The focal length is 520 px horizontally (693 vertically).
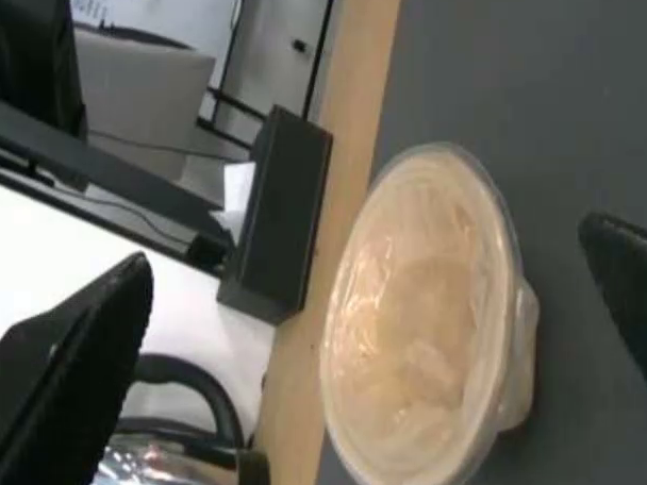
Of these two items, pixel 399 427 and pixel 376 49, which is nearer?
pixel 399 427

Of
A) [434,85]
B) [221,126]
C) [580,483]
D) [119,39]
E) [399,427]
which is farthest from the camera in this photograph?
[221,126]

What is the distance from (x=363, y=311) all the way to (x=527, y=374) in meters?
0.120

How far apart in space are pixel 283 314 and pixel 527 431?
0.444 meters

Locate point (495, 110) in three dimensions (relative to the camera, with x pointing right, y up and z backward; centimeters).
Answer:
(11.7, 6.8, -34.7)

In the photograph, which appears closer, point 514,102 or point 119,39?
point 514,102

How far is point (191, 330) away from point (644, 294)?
67.8 cm

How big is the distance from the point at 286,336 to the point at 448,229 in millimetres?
415

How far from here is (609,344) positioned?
0.737ft

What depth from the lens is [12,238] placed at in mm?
664

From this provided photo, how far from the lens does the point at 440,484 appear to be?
0.729 feet

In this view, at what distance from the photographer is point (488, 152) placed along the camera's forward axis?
1.121 ft

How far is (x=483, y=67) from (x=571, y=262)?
0.517 ft

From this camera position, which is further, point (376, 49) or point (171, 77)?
point (171, 77)

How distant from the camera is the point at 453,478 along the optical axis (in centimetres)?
21.8

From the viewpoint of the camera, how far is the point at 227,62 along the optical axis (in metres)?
2.690

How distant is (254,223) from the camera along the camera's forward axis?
0.637 metres

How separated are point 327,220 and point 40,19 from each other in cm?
45.6

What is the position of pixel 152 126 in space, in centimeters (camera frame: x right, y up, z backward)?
(-64.1, 33.0, -190.8)

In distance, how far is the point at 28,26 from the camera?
711 millimetres

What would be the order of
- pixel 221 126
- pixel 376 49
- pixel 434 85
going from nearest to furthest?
pixel 434 85, pixel 376 49, pixel 221 126

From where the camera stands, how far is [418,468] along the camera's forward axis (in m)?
0.244

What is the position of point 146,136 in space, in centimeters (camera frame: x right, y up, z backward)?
(-66.8, 30.1, -191.8)
